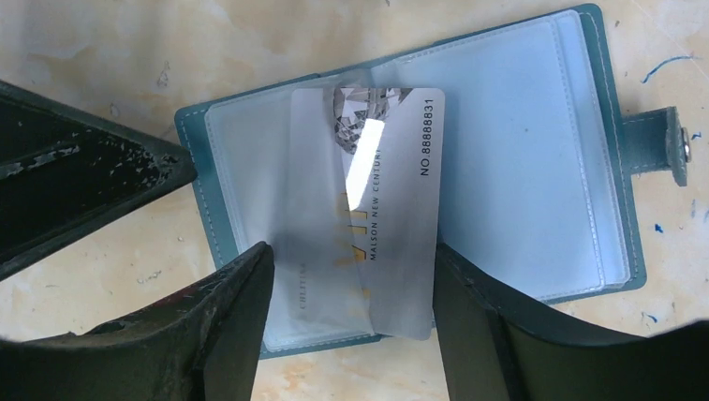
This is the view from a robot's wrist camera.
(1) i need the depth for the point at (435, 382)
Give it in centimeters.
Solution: ~16.2 cm
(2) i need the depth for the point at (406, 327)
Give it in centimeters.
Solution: ~14.5 cm
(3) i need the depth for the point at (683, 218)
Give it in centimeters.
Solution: ~14.5 cm
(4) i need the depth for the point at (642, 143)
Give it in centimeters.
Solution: ~13.8 cm
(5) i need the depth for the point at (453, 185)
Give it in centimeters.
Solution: ~14.8 cm
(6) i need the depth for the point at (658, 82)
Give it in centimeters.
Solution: ~14.0 cm
